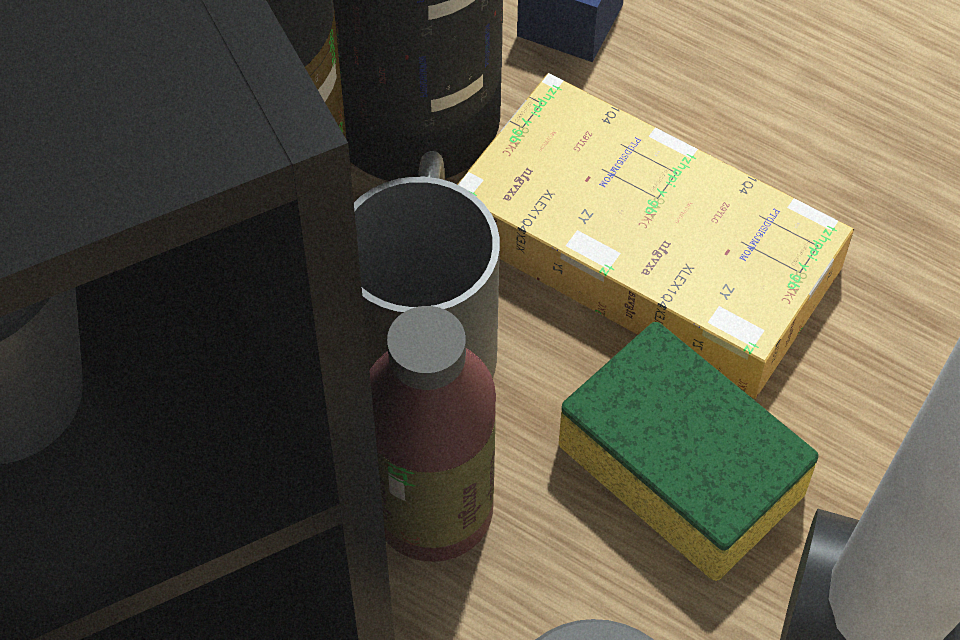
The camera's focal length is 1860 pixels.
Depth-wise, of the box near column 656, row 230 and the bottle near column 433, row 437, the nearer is the bottle.
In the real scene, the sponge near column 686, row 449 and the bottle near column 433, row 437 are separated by 13.3 cm, point to point.
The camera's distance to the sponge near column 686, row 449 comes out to 80.8 cm.
